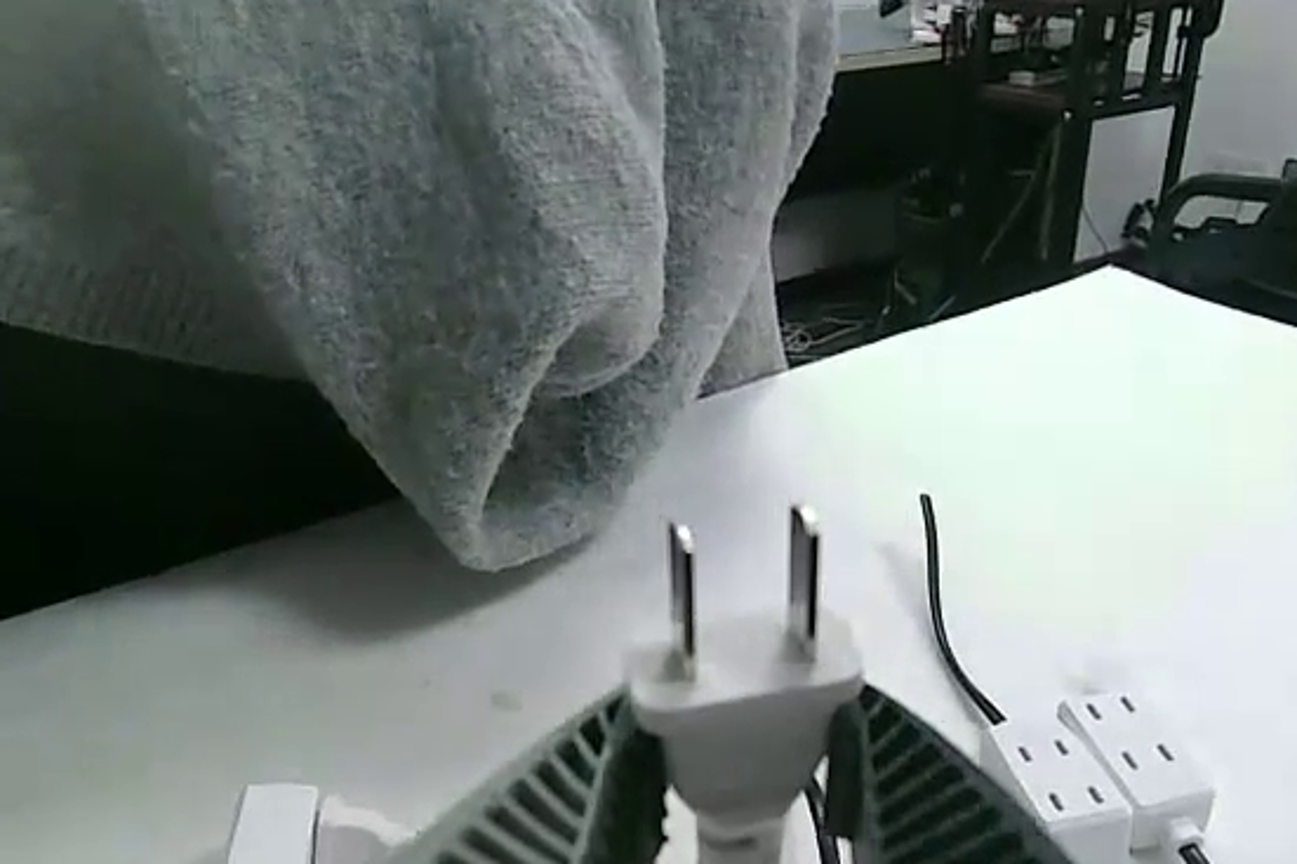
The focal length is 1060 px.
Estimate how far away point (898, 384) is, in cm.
52.7
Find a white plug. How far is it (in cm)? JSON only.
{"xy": [1168, 792], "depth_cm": 29.1}
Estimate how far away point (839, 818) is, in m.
0.118
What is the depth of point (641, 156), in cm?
35.7
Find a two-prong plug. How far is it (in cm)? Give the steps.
Pixel: (740, 695)
Endpoints: (663, 739), (860, 676)
Apparent size = √((860 - 663)² + (739 - 676)²) = 207 px
True size ≈ 2.3 cm
Depth = focal length × true size / apparent size = 1060 × 2.3 / 207 = 11.8 cm
